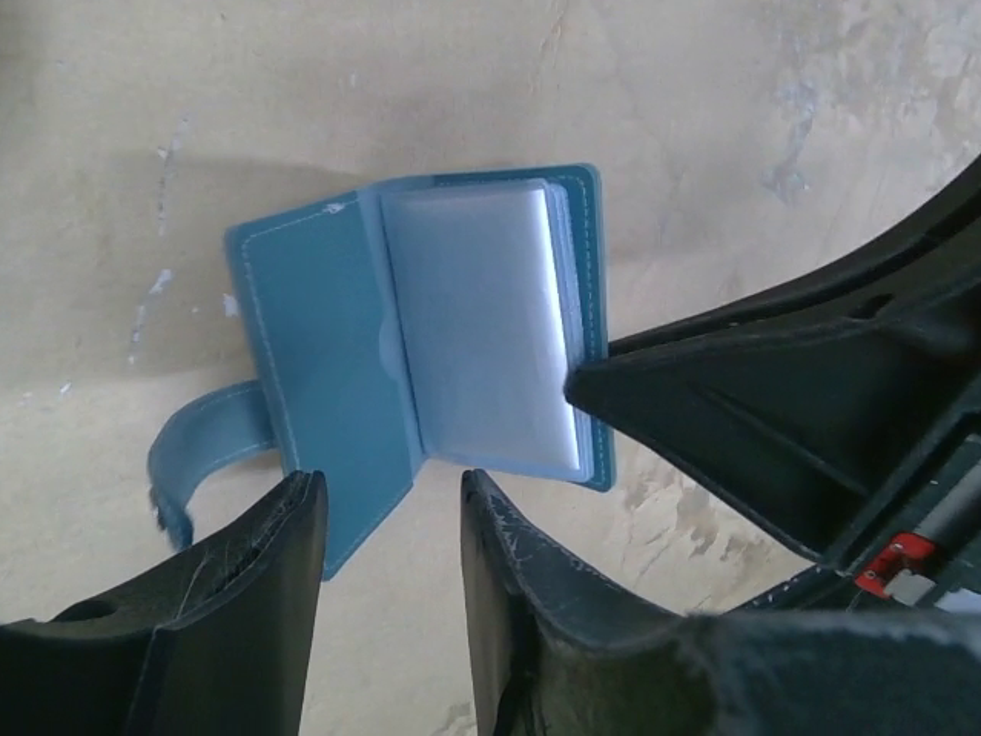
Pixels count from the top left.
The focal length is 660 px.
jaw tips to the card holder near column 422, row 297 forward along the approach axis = 8.2 centimeters.
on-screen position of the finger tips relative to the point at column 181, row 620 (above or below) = Above.
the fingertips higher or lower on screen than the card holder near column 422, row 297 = Lower.
